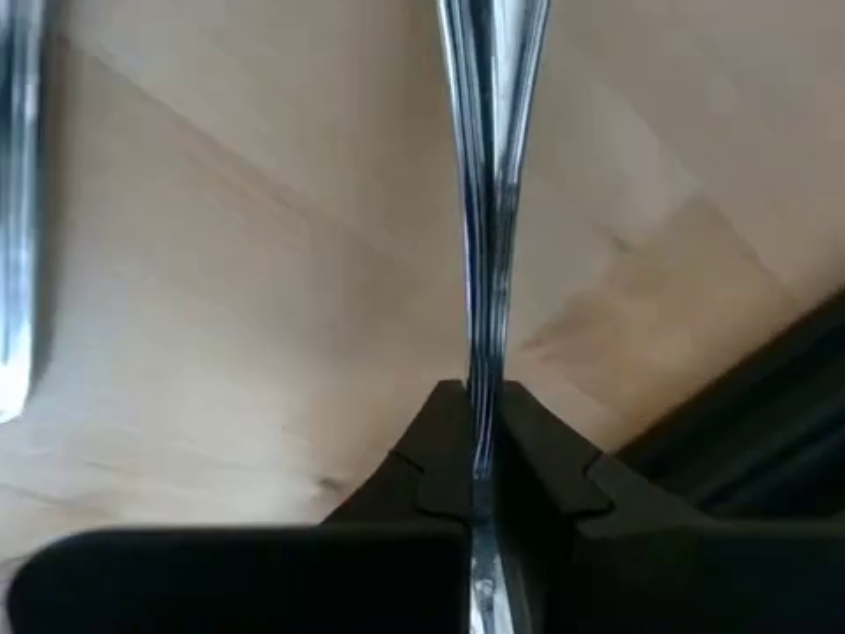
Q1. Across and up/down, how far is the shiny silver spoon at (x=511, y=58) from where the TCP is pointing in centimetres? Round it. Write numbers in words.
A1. right zero centimetres, up six centimetres

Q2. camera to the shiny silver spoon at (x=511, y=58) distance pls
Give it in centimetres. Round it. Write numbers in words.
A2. nine centimetres

